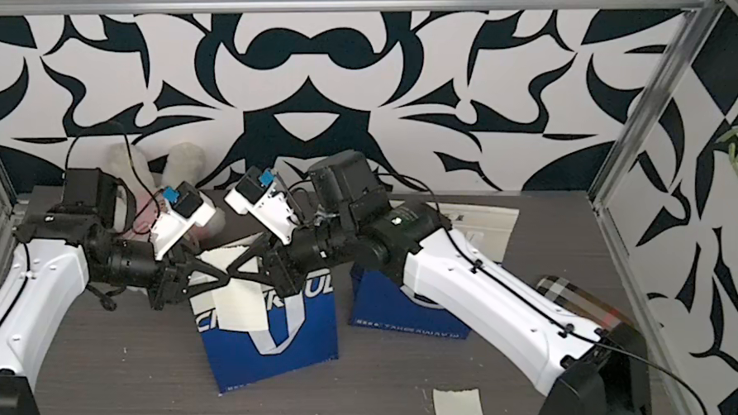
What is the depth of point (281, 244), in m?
0.727
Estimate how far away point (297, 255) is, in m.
0.727
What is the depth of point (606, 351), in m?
0.545
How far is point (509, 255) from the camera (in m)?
0.889
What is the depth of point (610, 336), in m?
0.526
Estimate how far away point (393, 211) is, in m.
0.649
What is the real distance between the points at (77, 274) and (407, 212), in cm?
33.8
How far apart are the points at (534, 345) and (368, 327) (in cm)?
49.3
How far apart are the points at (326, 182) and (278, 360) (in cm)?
30.4
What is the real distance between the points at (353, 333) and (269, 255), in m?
0.366
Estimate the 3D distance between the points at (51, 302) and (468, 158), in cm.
89.5
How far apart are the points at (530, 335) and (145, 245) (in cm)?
44.0
